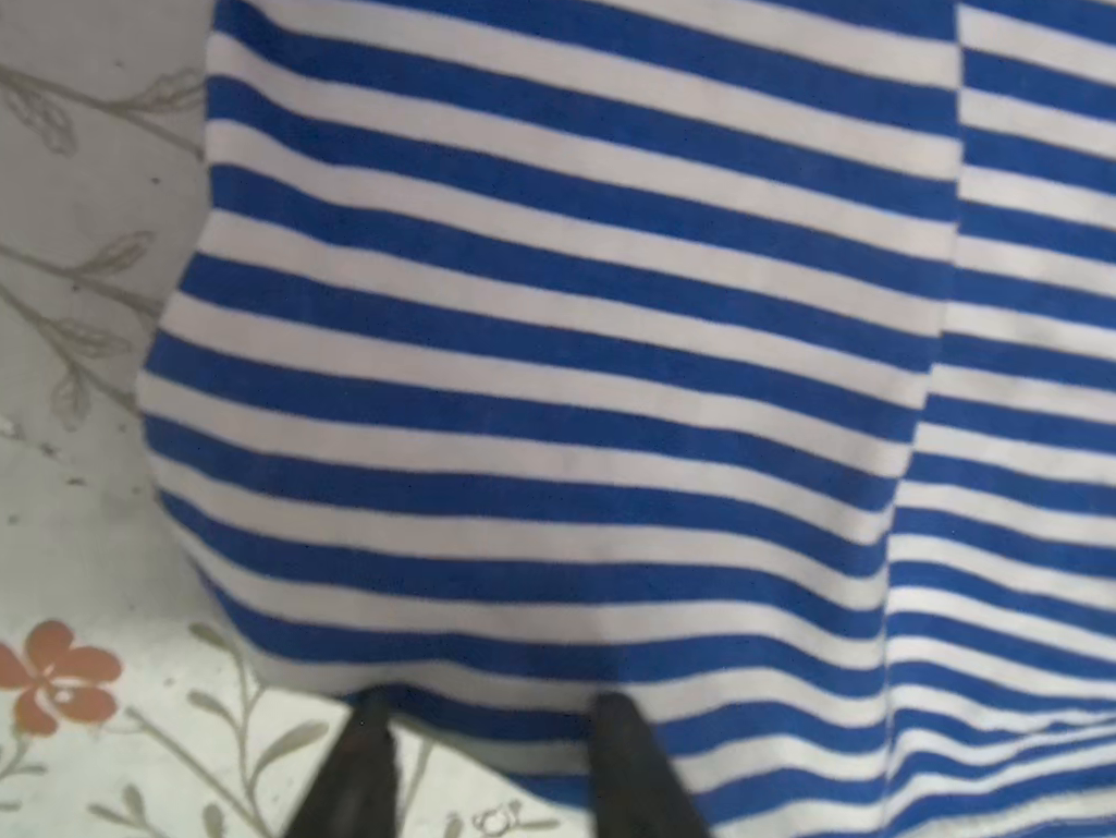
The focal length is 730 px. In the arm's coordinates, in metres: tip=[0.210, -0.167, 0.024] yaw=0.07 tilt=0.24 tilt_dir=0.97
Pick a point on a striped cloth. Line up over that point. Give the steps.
Striped cloth: pixel (892, 301)
Where the gripper would land: (491, 705)
Offset right in the picture ≈ 0.055 m
Offset up in the picture ≈ 0.050 m
Picture right, in the arm's axes = (cos(yaw), sin(yaw)) = (cos(0.07), sin(0.07)) = (0.998, 0.070)
Picture up, in the arm's axes = (-sin(yaw), cos(yaw)) = (-0.070, 0.998)
Move = offset right × picture right + offset up × picture up = 0.055 × (0.998, 0.070) + 0.050 × (-0.070, 0.998) = (0.051, 0.054) m
Goal = tip + move = (0.210, -0.167) + (0.051, 0.054) = (0.261, -0.113) m
Length of the move = √(0.051² + 0.054²) = 0.074 m
Already lined up (within 0.02 m)? 0.074 ≥ 0.02, so no
